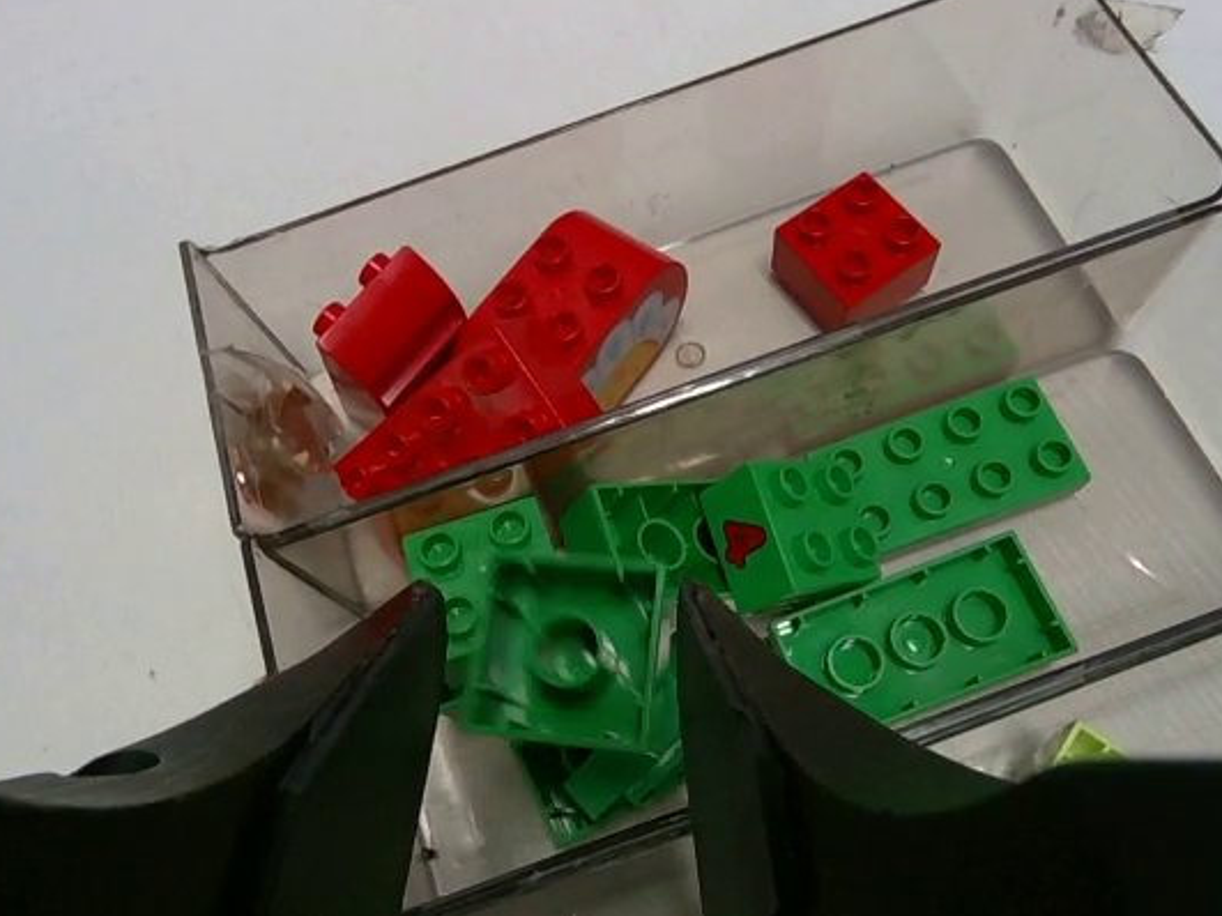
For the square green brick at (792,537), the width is 1.4 inches.
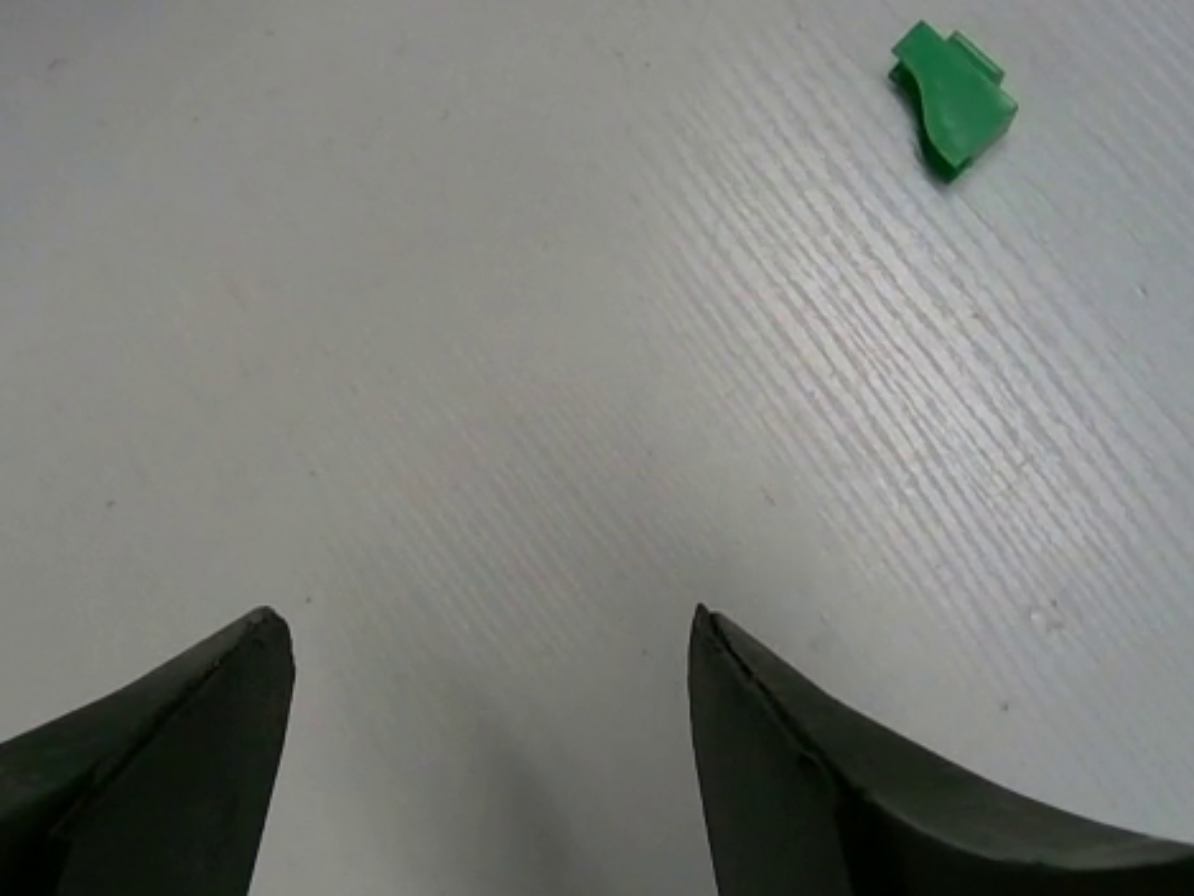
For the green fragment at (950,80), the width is 0.8 inches.
